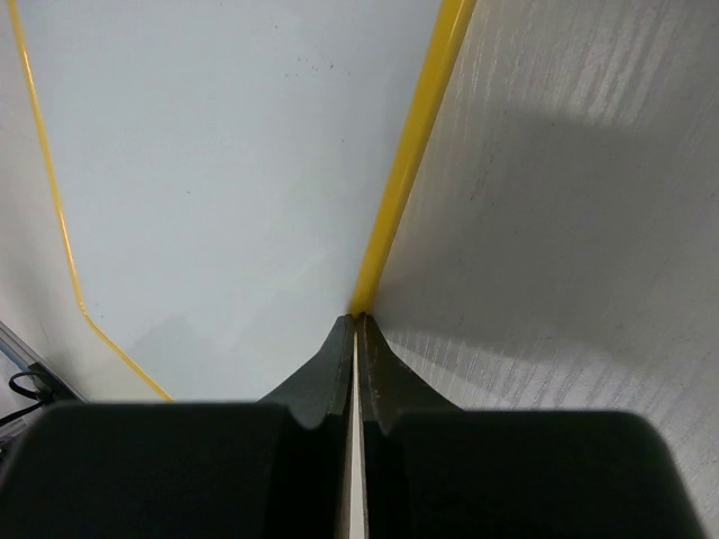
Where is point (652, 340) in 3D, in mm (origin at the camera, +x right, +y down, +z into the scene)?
(67, 15, 100)

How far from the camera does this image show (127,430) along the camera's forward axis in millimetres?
33

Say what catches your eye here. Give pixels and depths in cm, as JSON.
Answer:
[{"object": "board", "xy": [226, 168], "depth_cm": 16.0}]

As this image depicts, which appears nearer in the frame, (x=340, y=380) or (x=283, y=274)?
(x=340, y=380)

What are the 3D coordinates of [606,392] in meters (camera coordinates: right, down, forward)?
(0.063, 0.030, 0.112)

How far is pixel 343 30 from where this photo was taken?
0.112 metres

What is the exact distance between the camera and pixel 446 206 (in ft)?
0.382

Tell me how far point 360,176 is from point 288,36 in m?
0.044

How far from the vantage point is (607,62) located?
84mm

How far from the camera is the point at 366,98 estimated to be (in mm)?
116

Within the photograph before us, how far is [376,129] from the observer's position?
0.118 m

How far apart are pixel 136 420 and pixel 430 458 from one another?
0.023 metres

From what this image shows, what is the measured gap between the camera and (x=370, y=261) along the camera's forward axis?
0.139m

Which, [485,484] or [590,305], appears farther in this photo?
[590,305]

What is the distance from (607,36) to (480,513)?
0.090 meters

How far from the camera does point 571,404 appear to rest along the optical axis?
0.119 metres

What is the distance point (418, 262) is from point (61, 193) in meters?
0.236

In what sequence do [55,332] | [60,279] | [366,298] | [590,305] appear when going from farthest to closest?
1. [55,332]
2. [60,279]
3. [366,298]
4. [590,305]
